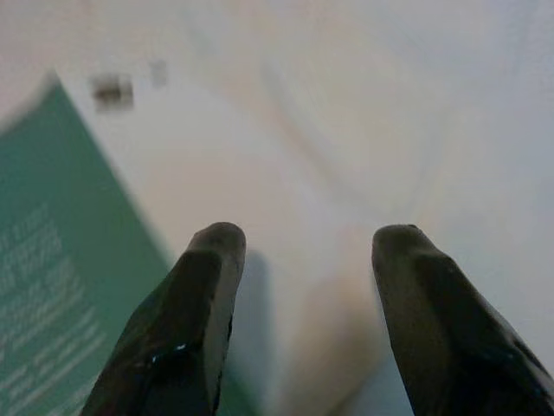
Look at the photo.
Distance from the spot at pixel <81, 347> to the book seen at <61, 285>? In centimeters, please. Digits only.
3.1
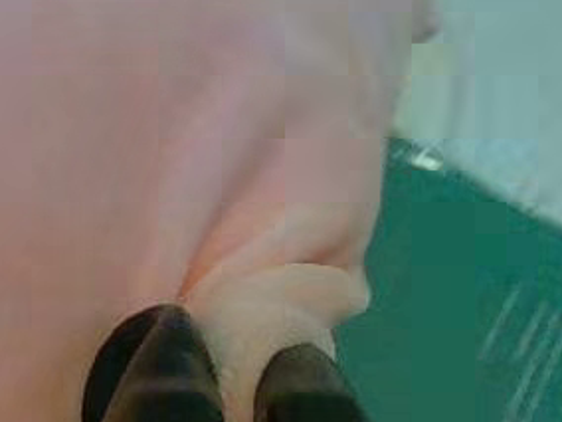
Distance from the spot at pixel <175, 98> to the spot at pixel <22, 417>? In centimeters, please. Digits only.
5.9
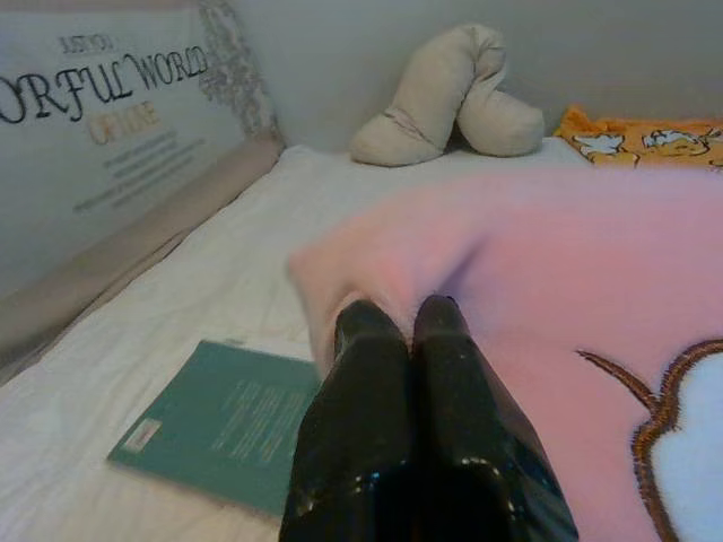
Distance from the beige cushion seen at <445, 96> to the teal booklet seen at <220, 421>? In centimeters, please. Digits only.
94.8
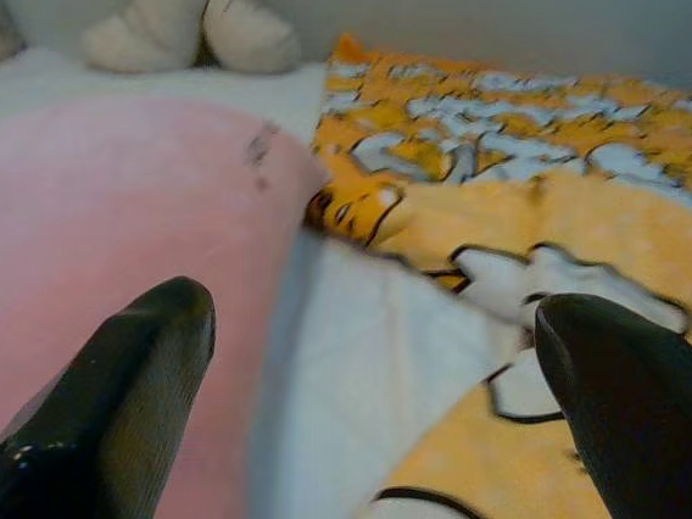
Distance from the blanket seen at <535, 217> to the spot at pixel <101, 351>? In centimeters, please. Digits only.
38.0
